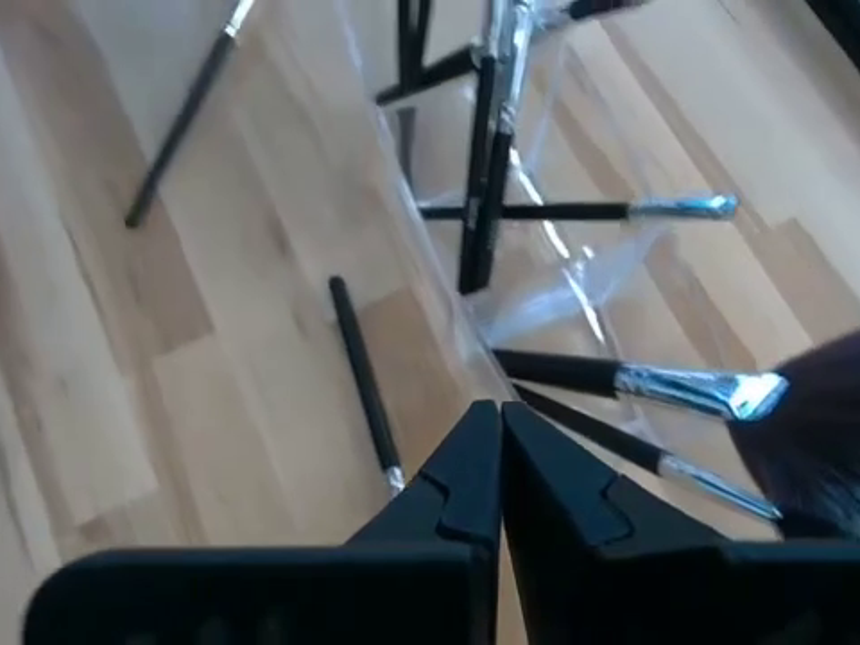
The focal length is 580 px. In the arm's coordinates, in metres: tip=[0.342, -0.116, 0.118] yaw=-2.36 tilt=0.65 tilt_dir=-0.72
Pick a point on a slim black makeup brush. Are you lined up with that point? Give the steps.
Slim black makeup brush: at (228, 38)
Going straight down, the gripper lands at: (494, 460)
Offset right in the image ≈ -0.124 m
Offset up in the image ≈ 0.197 m
Image right, in the arm's axes = (cos(yaw), sin(yaw)) = (cos(-2.36), sin(-2.36)) = (-0.710, -0.704)
Image up, in the arm's axes = (-sin(yaw), cos(yaw)) = (0.704, -0.710)
Move = offset right * image right + offset up * image up = -0.124 * (-0.710, -0.704) + 0.197 * (0.704, -0.710) = (0.227, -0.053) m
Goal = tip + move = (0.342, -0.116) + (0.227, -0.053) = (0.569, -0.169) m
Distance to move = sqrt(0.227^2 + (-0.053)^2) = 0.233 m
Lined up (within 0.02 m)? 0.233 >= 0.02, so no
